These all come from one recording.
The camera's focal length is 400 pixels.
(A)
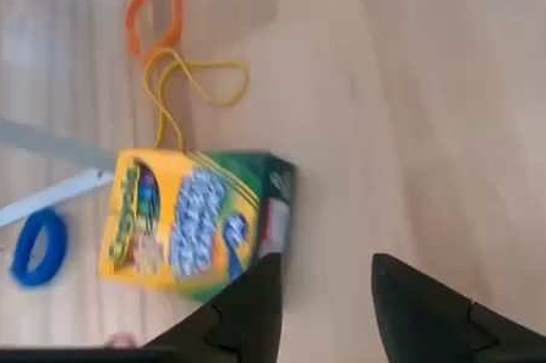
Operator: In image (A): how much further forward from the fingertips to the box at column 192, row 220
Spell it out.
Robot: Sixty-eight millimetres
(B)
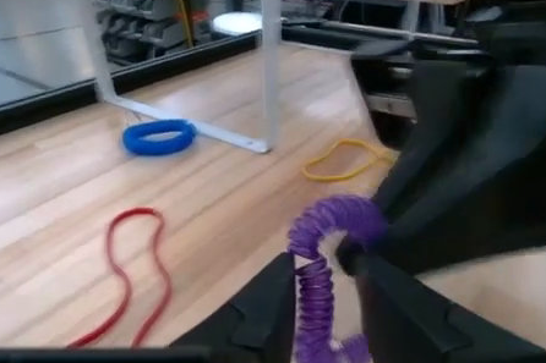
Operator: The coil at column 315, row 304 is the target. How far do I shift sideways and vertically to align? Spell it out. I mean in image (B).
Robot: Left: four millimetres, down: four millimetres
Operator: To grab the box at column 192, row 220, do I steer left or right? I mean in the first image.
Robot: Left
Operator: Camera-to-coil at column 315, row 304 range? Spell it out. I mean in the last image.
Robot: One hundred three millimetres
